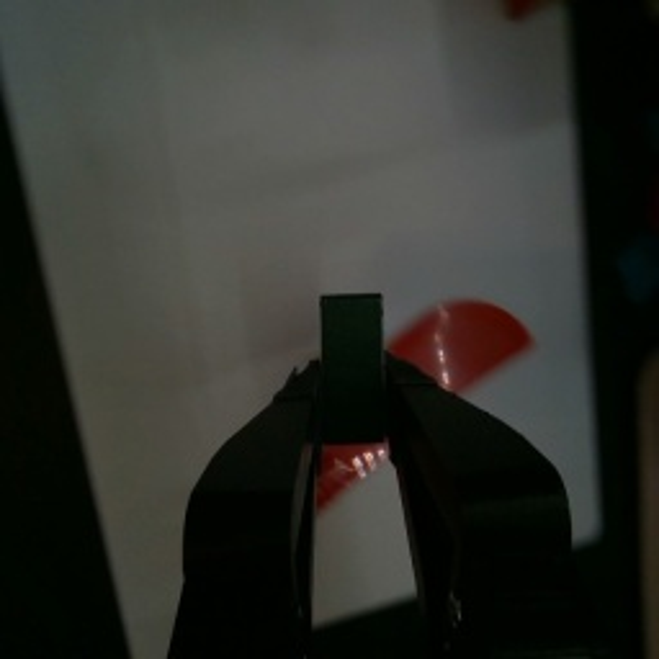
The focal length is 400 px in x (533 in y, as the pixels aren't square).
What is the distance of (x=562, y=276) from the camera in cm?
23.7

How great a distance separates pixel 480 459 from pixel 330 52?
0.594 feet

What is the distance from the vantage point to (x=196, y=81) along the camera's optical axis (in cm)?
19.9

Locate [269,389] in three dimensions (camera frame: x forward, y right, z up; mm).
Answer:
(221, -35, -24)

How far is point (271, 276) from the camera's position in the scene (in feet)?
0.704

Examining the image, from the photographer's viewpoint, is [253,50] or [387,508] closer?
[253,50]

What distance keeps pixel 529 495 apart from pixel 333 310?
6.9 centimetres

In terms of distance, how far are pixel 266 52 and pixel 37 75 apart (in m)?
0.109

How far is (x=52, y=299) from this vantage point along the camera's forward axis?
0.659ft

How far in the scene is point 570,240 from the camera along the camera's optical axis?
235mm

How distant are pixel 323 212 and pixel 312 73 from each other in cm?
5.3

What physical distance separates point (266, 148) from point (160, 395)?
0.112 meters

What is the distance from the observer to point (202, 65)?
7.81 inches

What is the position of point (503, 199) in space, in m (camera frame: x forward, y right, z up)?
(0.227, 0.097, 0.056)

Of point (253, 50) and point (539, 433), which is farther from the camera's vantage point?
point (539, 433)

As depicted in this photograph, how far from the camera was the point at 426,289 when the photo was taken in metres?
0.227

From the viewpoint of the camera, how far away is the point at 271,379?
0.221 metres

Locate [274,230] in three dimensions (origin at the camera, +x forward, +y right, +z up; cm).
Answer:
(21.2, -3.1, 3.9)

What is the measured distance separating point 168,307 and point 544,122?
220 mm

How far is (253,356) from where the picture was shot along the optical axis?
0.218 metres
